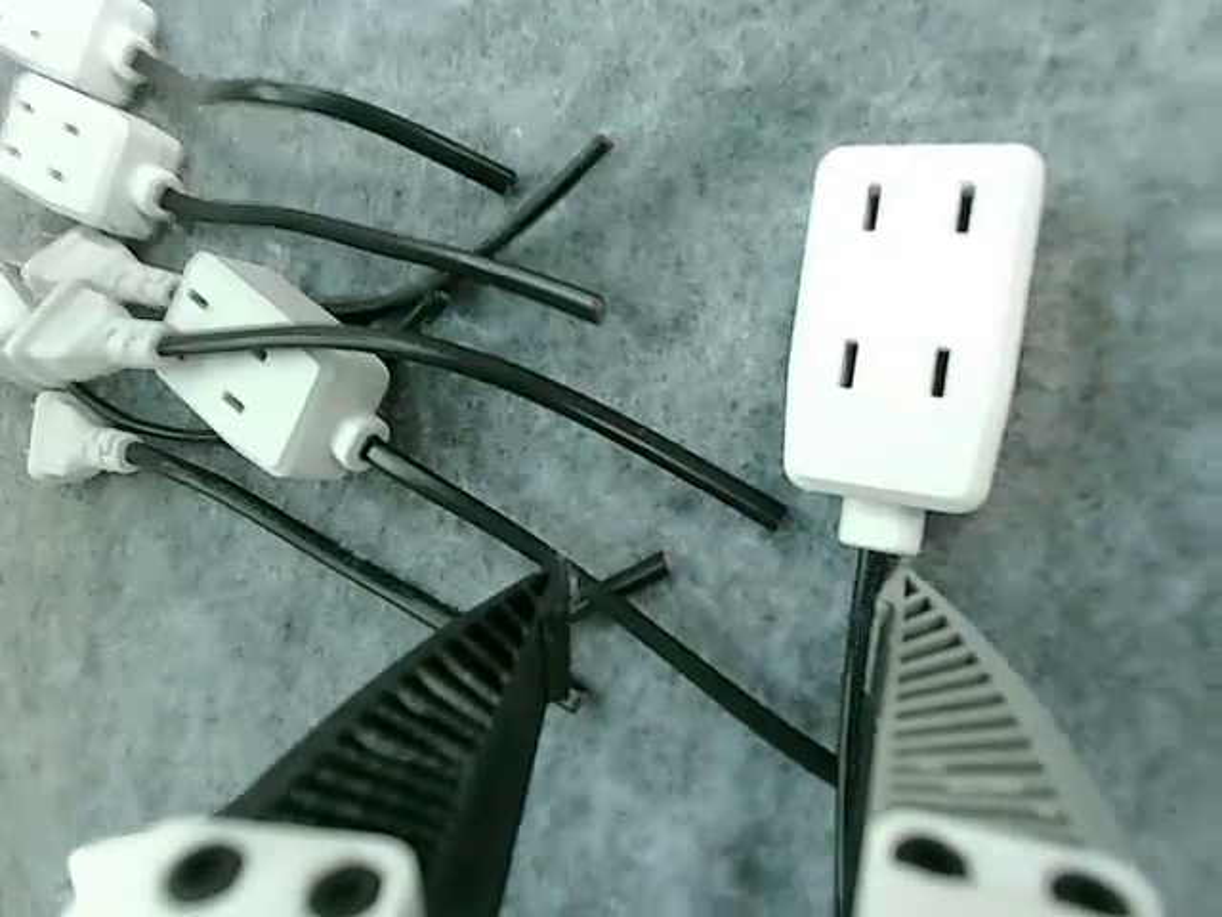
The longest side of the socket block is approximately 57mm.
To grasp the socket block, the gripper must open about 30mm.
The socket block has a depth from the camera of 117mm.
